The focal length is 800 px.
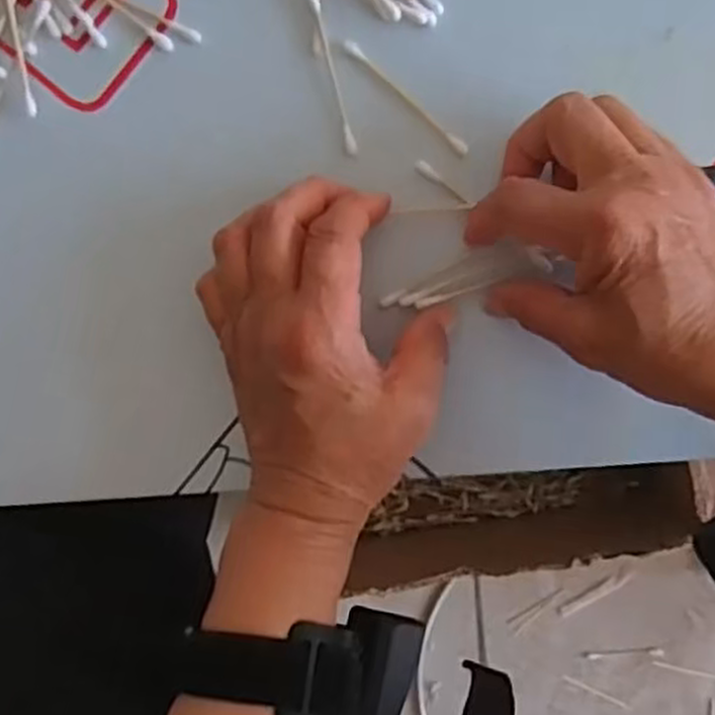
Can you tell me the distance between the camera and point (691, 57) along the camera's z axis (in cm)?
32.5

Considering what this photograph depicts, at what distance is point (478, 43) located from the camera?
0.337m

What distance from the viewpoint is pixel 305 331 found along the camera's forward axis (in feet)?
0.957

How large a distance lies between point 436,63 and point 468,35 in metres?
0.019

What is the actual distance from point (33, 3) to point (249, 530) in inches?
9.80

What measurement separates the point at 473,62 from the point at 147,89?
0.147 metres

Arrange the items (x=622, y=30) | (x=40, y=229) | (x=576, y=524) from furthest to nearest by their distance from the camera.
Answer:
(x=576, y=524)
(x=40, y=229)
(x=622, y=30)

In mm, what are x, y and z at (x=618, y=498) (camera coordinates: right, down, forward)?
(253, 135, 770)

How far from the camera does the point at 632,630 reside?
2.625 feet

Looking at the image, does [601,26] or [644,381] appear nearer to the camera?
[644,381]

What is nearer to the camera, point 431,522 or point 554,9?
point 554,9

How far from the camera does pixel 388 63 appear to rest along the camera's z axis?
339 millimetres

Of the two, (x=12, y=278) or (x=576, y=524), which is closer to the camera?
(x=12, y=278)

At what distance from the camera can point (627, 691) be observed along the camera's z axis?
80.3cm

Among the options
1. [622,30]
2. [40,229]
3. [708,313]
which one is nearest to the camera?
[708,313]

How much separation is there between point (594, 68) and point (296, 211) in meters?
0.145

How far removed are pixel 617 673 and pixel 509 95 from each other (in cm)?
66.0

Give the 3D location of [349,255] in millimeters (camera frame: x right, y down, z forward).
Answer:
(-3, -40, 305)

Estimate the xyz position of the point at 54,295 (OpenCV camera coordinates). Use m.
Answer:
(-0.140, -0.029, 0.374)

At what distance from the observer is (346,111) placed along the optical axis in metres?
0.342

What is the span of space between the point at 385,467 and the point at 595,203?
0.413ft

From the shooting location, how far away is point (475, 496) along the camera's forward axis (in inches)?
30.99

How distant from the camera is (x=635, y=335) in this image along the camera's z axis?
27.4cm
